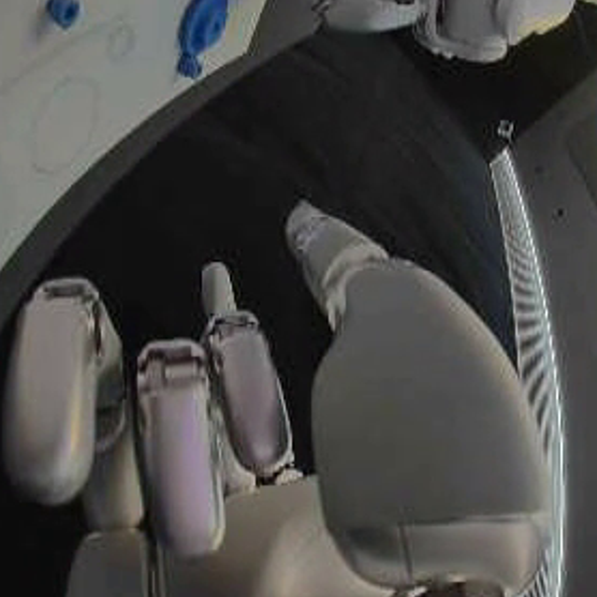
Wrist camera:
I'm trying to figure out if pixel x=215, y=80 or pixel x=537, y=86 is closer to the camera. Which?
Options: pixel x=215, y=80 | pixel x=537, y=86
pixel x=215, y=80
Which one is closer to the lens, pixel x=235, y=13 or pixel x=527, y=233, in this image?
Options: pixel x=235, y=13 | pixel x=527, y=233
pixel x=235, y=13
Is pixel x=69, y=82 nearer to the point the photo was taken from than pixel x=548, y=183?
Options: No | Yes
Yes
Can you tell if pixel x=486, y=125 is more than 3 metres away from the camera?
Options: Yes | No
No
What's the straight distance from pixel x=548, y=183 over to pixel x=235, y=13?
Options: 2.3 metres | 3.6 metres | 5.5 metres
2.3 metres
